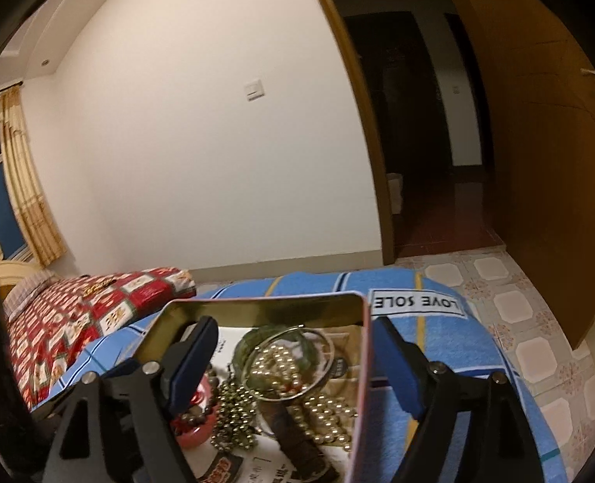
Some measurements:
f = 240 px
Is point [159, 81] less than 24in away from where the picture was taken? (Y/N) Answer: N
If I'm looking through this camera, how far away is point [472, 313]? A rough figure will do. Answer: About 17cm.
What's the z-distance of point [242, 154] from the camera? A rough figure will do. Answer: Depth: 112cm.
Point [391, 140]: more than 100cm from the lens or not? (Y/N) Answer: Y
